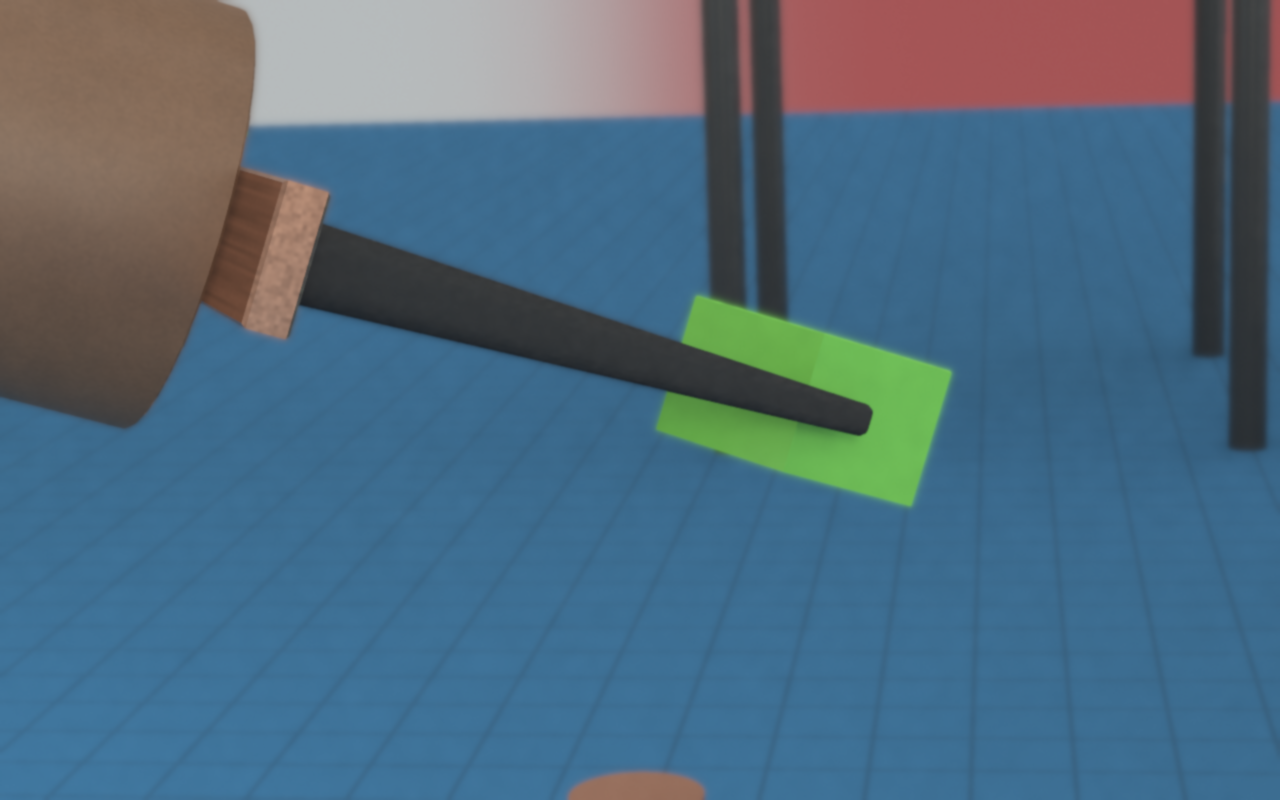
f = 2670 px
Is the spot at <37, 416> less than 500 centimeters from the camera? Yes.
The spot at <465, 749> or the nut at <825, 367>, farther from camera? The spot at <465, 749>.
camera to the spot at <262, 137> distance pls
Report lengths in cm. 470.0 centimeters.
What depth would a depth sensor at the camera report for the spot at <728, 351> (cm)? 38.1 centimeters.
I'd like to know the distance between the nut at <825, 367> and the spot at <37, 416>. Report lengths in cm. 194.9 centimeters.
